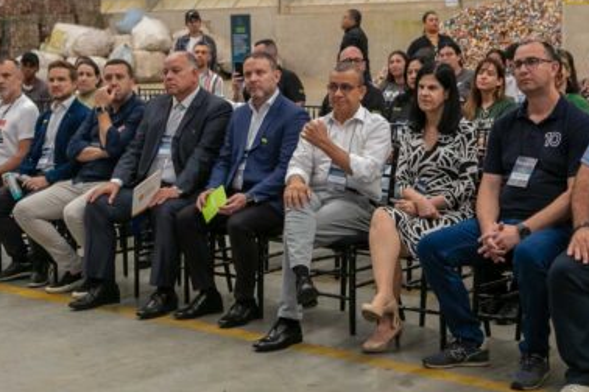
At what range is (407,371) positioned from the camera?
504 cm

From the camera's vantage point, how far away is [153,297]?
20.4 ft

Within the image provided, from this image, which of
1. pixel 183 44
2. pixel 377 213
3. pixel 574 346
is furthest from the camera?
pixel 183 44

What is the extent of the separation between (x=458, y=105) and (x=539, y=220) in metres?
0.85

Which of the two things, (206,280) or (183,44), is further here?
(183,44)

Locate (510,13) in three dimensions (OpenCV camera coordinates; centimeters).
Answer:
(336, -285, 1730)

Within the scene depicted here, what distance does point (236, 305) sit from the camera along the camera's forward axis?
5932 mm

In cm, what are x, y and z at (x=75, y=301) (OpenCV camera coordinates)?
(-126, 61, 641)

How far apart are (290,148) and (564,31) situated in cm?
1034

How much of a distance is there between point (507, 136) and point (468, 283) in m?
1.89

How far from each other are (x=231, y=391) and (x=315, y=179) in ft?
4.58

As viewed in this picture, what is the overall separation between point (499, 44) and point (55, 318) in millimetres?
11931

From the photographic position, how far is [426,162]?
541cm

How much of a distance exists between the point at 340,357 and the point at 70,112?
2.71m

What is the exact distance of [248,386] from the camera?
16.0 feet

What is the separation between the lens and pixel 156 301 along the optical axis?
6.20m

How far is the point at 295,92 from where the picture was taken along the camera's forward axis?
9.52m

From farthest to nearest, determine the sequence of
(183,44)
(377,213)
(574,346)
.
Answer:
(183,44)
(377,213)
(574,346)

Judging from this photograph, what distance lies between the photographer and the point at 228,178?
6224 mm

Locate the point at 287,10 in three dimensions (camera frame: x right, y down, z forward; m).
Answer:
(-0.13, -3.57, 21.28)

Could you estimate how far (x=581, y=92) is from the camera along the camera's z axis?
8.59 metres

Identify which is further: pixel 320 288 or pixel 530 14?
pixel 530 14
